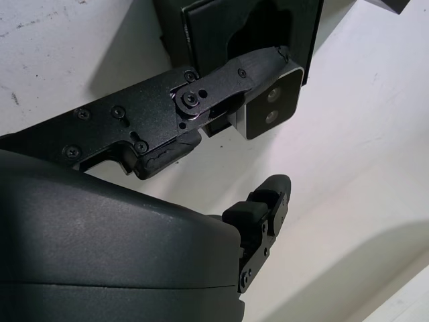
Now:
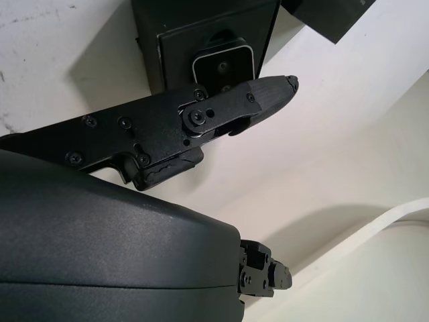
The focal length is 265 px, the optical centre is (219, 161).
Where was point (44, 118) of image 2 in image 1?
hidden
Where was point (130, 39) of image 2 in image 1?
[153, 40]
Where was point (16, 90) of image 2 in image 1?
[32, 114]
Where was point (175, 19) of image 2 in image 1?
out of view
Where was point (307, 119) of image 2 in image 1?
[361, 124]
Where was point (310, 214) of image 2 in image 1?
[375, 236]
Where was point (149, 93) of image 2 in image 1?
hidden
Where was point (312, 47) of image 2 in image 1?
[363, 33]
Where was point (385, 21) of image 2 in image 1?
out of view
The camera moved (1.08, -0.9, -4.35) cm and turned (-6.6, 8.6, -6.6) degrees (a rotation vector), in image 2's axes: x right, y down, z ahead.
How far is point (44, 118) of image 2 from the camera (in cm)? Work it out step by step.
Match in image 1: hidden, so can't triangulate
Depth by eye ≈ 19.3 cm
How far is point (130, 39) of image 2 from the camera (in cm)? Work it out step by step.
Match in image 1: (153, 40)
Lens distortion: small
Corrected for the turn = (153, 40) rotated by (6.6, -8.6, 6.6) degrees = (121, -17)
Disparity in y = -17 - 39 = -56 px
Pixels from centre = -17 - 161 = -178 px
Depth = (focal length * move down - pixels from centre * move ahead) / disparity = (265 * (-0.9) - (-178) * (-4.35)) / (-56) = (-238.5 - 774.3) / (-56) = -1012.8 / (-56) = 18.1 cm
